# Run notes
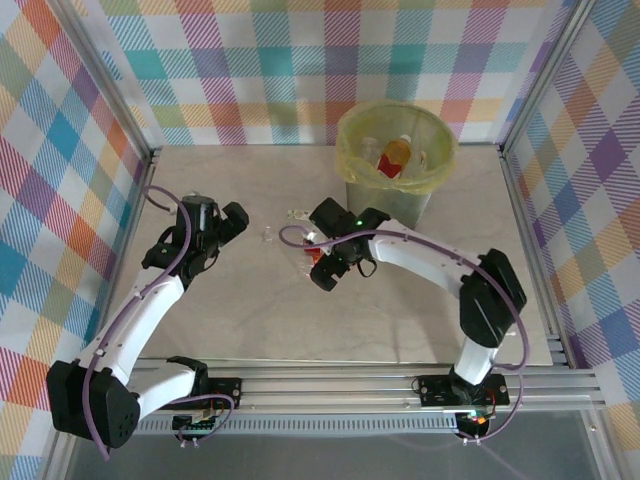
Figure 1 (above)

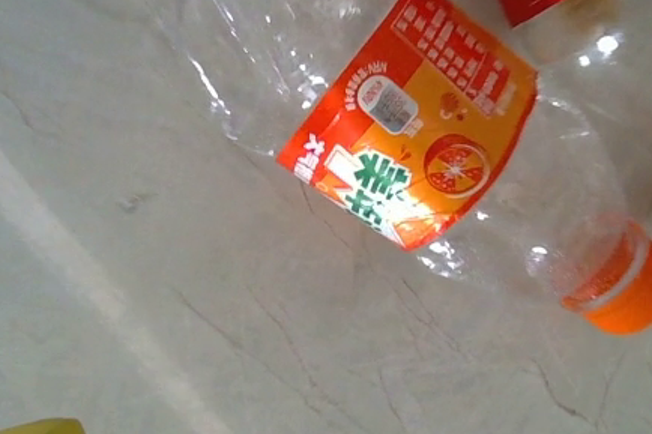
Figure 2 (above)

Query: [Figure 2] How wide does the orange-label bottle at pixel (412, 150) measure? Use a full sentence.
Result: The orange-label bottle at pixel (412, 150) is roughly 4 cm across.
